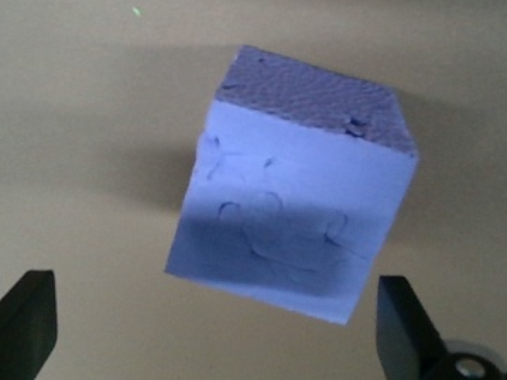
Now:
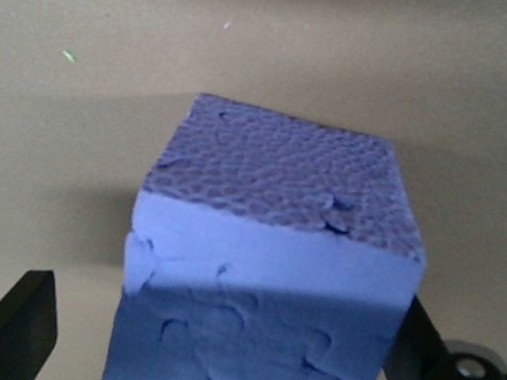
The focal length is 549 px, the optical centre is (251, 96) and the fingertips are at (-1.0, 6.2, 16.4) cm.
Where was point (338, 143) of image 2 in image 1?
[352, 85]
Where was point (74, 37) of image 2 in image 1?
out of view
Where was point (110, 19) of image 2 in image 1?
out of view
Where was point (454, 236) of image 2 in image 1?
[441, 167]
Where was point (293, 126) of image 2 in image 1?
[316, 72]
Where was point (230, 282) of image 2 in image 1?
[274, 172]
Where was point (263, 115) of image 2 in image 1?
[292, 63]
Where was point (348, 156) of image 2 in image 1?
[360, 94]
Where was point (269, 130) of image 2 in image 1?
[298, 73]
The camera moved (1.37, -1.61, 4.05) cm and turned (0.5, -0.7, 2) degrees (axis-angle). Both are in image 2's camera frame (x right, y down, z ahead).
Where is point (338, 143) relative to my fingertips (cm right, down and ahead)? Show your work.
Same point in image 1: (352, 85)
Lens distortion: small
Corrected for the turn = (352, 85) rotated by (-0.5, 0.7, -2) degrees = (359, 86)
Shift in y = 86 − 143 = -57 px
Pixels from centre = 86 − 96 = -10 px
Depth = (focal length × move down − pixels from centre × move ahead) ÷ shift = (549 × (-1.61) − (-10) × 4.05) ÷ (-57) = (-883.89 − (-40.5)) ÷ (-57) = -843.39 ÷ (-57) = 14.8 cm
Right of the camera = (x − centre x) × depth ÷ focal length = (338 − 251) × 14.8 ÷ 549 = 2.3 cm
Down from the camera = (y − centre y) × depth ÷ focal length = (143 − 96) × 14.8 ÷ 549 = 1.3 cm
Offset = (right, down, depth) − fingertips = (2.3, 1.3, 14.8) − (-1.0, 6.2, 16.4) = (3.3, -4.9, -1.6) cm
Between the fingers? no
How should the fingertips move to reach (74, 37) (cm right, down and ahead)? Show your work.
Same point in image 1: out of view, so can't triangulate
Depth by eye ≈ 16.3 cm
Right of the camera = (x − centre x) × depth ÷ focal length = (74 − 251) × 16.3 ÷ 549 = -5.3 cm
Down from the camera = (y − centre y) × depth ÷ focal length = (37 − 96) × 16.3 ÷ 549 = -1.8 cm
Offset = (right, down, depth) − fingertips = (-5.3, -1.8, 16.3) − (-1.0, 6.2, 16.4) = (-4.3, -8.0, -0.1) cm
Between the fingers? no
